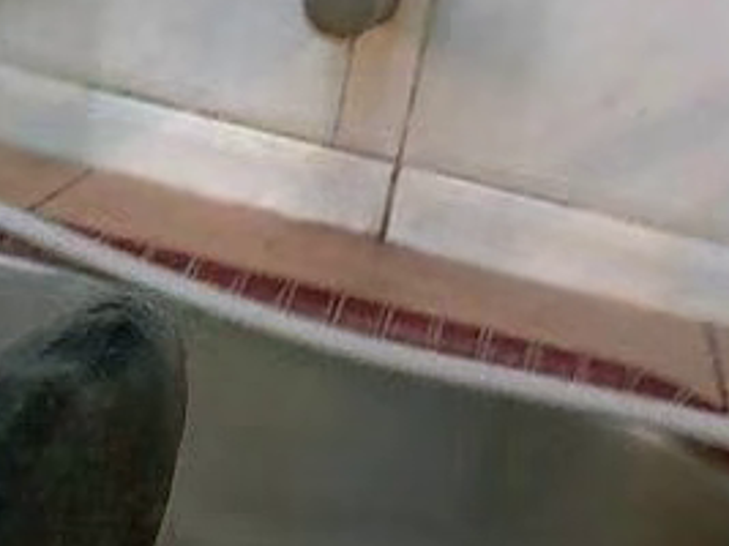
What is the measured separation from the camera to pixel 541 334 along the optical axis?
0.423 meters

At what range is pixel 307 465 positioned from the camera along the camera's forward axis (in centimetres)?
42.3

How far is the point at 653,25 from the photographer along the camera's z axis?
433 mm

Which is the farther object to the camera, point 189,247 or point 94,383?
point 189,247

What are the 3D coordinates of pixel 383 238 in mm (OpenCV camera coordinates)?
(9, -15, 479)

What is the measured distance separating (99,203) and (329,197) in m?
0.095

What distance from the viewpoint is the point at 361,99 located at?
464 mm

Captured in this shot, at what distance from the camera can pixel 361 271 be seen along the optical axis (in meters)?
0.446

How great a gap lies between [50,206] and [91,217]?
0.060 feet

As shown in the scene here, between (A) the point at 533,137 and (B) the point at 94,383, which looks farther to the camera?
(A) the point at 533,137

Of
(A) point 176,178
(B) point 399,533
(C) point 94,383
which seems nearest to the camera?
(C) point 94,383

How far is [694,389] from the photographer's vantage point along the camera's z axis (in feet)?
1.328

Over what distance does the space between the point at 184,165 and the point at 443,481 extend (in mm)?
181

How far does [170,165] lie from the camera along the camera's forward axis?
1.597 feet

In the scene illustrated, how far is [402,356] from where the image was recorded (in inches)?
15.59

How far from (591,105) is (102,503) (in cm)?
39.3

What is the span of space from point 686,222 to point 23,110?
0.292 meters

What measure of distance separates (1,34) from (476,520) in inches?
11.31

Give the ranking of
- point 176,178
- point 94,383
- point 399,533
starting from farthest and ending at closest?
1. point 176,178
2. point 399,533
3. point 94,383

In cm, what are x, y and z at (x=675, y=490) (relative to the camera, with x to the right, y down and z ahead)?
(10.8, 7.5, 37.5)

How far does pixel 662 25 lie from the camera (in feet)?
1.417

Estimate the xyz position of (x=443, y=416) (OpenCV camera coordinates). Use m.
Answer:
(0.029, 0.053, 0.403)
